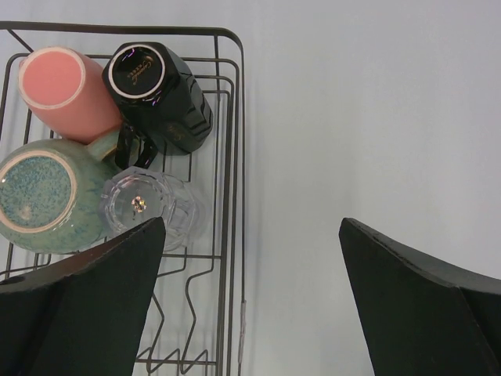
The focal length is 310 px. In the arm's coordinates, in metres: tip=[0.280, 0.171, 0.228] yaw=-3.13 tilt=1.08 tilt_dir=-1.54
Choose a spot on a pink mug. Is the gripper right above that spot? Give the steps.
Pink mug: at (66, 89)
Spot straight below the gripper: (260, 239)
Error right in the image ≈ -0.156 m
Error up in the image ≈ 0.119 m
Image right, in the arm's axes = (cos(yaw), sin(yaw)) = (cos(-3.13), sin(-3.13)) = (-1.000, -0.012)
Image up, in the arm's axes = (-sin(yaw), cos(yaw)) = (0.012, -1.000)
Move = error right * image right + error up * image up = -0.156 * (-1.000, -0.012) + 0.119 * (0.012, -1.000) = (0.157, -0.117) m
Target = tip + move = (0.280, 0.171) + (0.157, -0.117) = (0.437, 0.054) m
Length of the move = sqrt(0.157^2 + (-0.117)^2) = 0.196 m
Lined up (within 0.02 m)? 0.196 >= 0.02, so no
